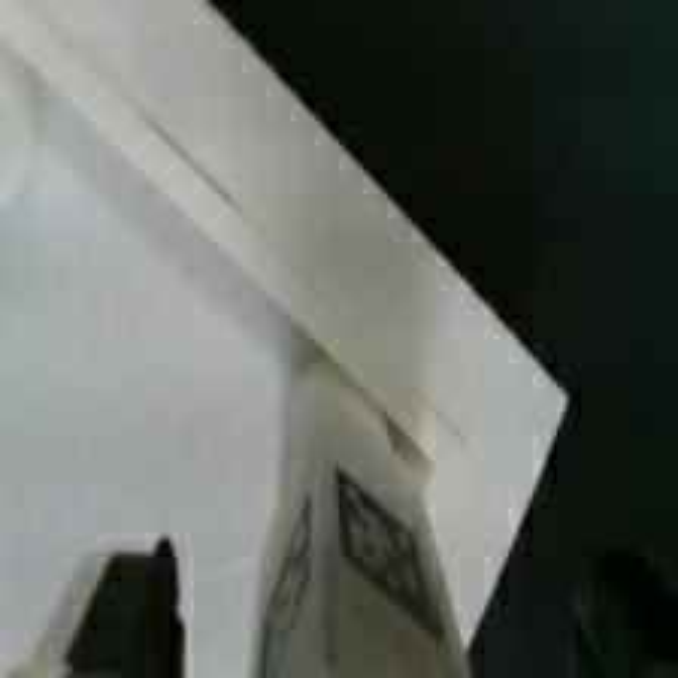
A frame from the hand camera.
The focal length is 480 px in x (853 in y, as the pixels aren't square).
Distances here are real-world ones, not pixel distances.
The direct distance between point (228, 594) and point (337, 125) works out to 92 mm.
The camera is separated from point (337, 125) by 142 mm.
Given point (455, 249) and point (361, 361), the farther one from the lens is point (455, 249).
Point (228, 594) appears at a camera distance of 159 mm.
The distance from the camera to point (13, 319) is 141 mm.
Point (92, 89) has a depth from the camera of 111 mm.
Measured from the camera, point (549, 561) is 169 mm away.
